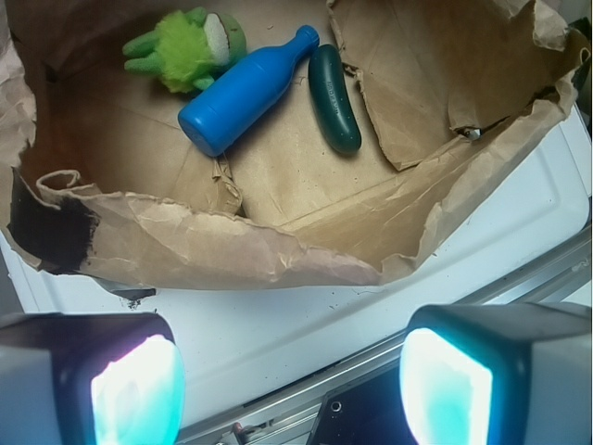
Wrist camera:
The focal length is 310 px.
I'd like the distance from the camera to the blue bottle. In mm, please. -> 176
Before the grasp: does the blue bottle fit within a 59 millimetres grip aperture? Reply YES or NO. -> YES
